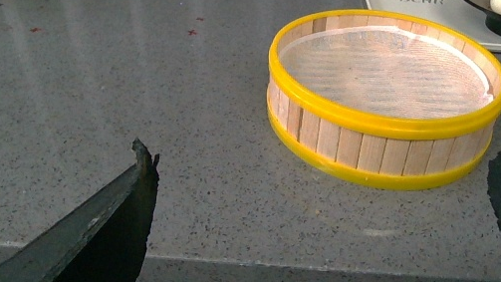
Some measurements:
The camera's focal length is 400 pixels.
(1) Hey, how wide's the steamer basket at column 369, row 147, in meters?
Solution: approximately 0.19 meters
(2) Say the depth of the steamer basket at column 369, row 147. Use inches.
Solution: approximately 12 inches
